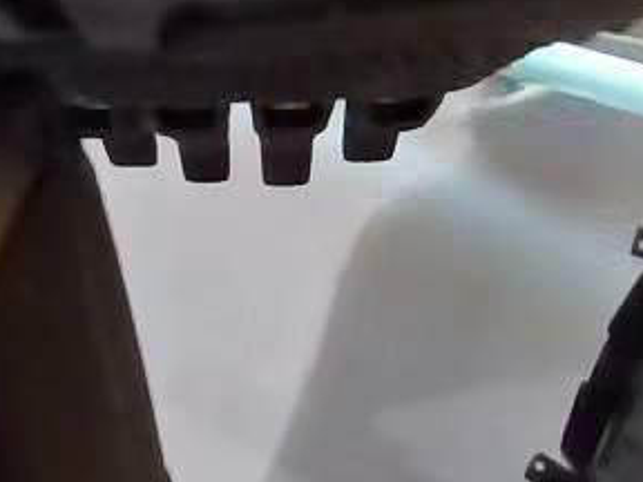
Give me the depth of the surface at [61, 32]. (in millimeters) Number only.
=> 61
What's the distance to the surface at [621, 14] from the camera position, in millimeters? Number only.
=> 77
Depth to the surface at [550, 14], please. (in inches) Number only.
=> 2.9
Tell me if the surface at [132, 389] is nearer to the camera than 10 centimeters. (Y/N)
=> Y
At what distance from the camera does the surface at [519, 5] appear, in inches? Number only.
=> 2.8
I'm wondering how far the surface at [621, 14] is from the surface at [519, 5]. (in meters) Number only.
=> 0.014
